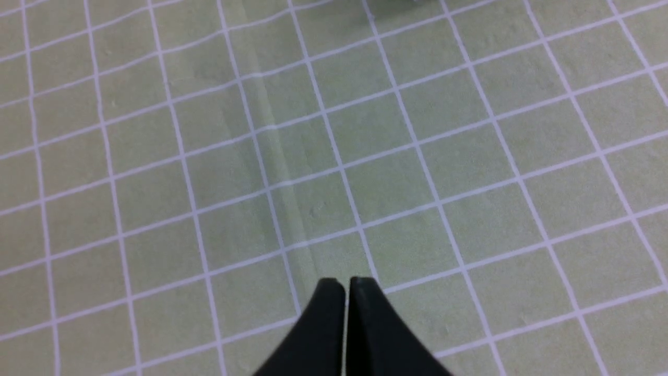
Verify: the spot at <28, 84> has smaller depth from the camera than the spot at <338, 218>. (yes/no)
Answer:
No
camera to the spot at <603, 326> distance pls
Give it in mm.
Answer:
244 mm
In this image, which is closer: the spot at <42, 20> or the spot at <75, 273>?
Answer:
The spot at <75, 273>
